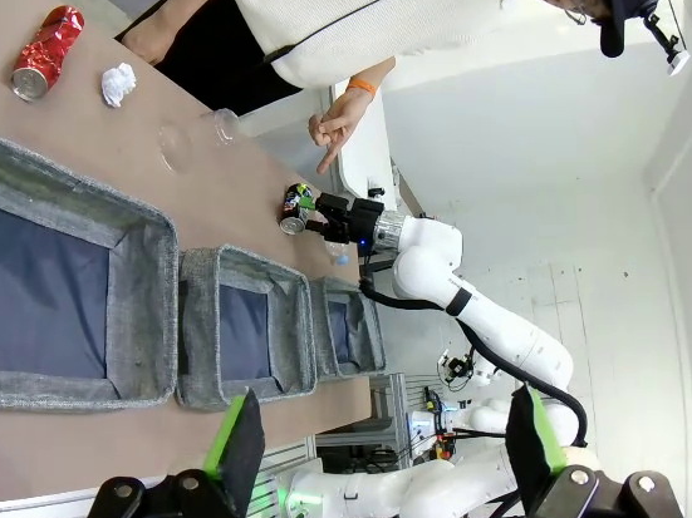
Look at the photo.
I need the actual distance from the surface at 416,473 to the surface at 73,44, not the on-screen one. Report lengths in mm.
1047

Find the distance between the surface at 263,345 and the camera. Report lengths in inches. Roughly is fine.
31

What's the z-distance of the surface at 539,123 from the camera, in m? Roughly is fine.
2.53

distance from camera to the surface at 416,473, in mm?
952

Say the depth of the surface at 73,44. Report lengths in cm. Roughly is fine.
49

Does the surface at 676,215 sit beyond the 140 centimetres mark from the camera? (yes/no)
yes

